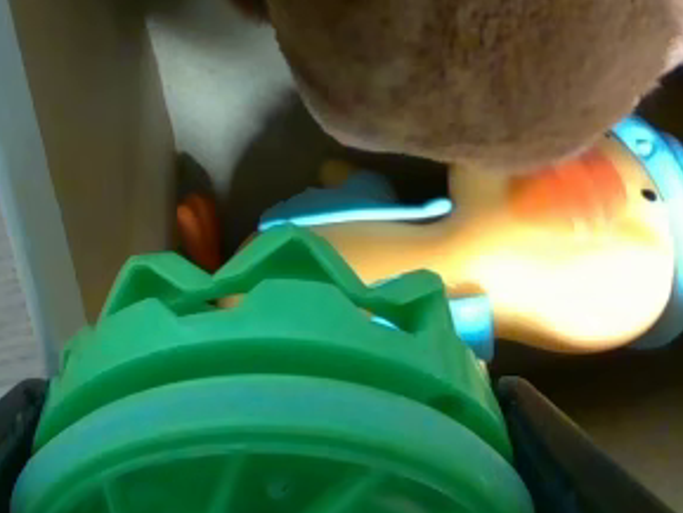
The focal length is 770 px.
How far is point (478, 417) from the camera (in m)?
0.077
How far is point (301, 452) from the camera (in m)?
0.068
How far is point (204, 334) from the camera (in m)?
0.075
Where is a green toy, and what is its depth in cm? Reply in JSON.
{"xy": [270, 431], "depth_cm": 6.8}
